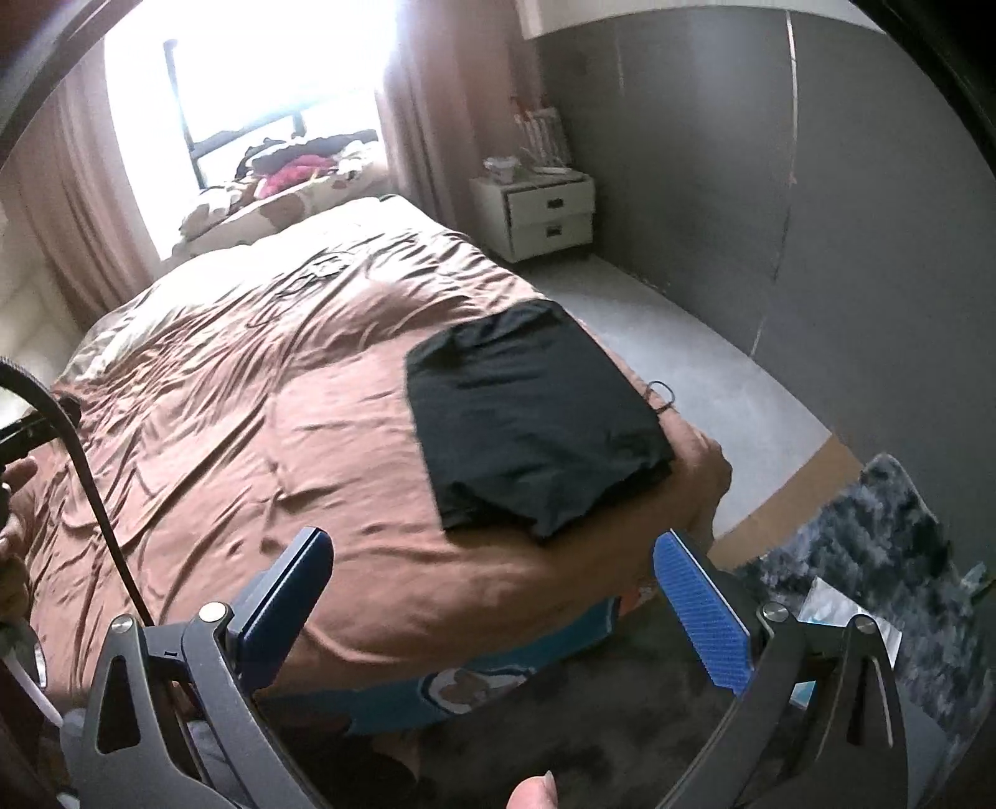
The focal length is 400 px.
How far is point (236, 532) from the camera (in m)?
0.38
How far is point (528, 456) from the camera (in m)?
0.39
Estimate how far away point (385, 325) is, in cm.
60.0
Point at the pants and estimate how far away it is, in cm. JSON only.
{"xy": [530, 424], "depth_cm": 41.5}
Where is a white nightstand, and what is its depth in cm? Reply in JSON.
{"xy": [542, 215], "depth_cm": 155.2}
